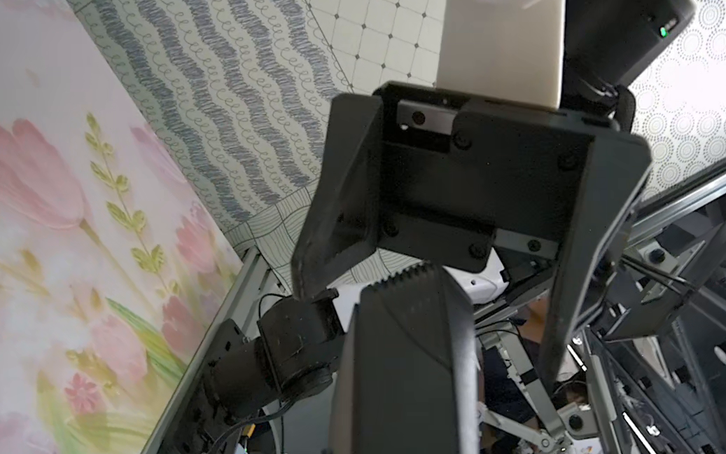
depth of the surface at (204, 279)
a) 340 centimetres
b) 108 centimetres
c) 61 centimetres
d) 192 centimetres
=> c
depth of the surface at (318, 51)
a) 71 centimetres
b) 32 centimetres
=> a
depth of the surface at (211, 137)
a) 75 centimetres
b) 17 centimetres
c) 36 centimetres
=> a
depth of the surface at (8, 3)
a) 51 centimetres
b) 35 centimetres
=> a
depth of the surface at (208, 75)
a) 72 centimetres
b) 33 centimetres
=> a
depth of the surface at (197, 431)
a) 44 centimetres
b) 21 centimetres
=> a
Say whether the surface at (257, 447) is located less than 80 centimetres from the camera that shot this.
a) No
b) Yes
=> b
